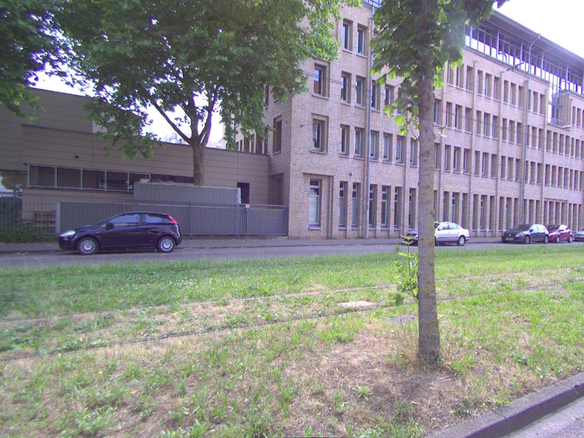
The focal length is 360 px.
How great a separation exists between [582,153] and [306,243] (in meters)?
38.5

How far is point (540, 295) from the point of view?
6424 millimetres

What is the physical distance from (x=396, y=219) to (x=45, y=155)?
21.1m

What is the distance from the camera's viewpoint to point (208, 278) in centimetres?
742

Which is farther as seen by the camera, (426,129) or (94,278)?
(94,278)

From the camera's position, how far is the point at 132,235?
13424 mm

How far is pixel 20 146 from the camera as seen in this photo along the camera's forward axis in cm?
1815

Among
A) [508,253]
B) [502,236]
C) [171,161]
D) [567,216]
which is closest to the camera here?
[508,253]

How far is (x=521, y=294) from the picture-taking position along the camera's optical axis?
21.2 feet

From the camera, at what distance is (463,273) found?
9070 mm

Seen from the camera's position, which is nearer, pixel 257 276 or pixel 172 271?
pixel 257 276

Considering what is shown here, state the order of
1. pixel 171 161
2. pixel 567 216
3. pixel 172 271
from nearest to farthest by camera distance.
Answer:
pixel 172 271 < pixel 171 161 < pixel 567 216

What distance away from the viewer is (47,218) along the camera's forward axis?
1837 centimetres

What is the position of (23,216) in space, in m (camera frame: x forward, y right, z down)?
(18.35, -12.94, -0.10)

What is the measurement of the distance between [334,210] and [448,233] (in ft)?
23.4

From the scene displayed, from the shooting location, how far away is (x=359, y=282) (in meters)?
7.56

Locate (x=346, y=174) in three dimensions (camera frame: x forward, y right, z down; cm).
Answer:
(2336, 358, -281)

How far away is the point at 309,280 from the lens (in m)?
7.46

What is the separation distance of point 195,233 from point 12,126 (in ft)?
41.1

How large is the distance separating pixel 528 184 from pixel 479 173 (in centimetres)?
778

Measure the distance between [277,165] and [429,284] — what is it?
1611cm

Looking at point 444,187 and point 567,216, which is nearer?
point 444,187

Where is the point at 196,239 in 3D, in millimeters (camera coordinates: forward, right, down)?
(17668, -4579, 973)
